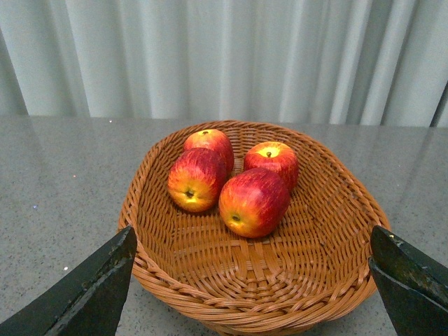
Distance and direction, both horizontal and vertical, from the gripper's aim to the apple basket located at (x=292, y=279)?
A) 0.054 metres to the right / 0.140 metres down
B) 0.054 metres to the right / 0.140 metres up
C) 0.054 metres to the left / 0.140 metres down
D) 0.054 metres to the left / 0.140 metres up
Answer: A
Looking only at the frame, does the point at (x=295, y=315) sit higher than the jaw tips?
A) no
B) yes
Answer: A
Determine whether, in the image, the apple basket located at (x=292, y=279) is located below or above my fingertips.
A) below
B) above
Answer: A
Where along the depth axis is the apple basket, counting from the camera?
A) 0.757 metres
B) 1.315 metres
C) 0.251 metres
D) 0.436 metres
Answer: C
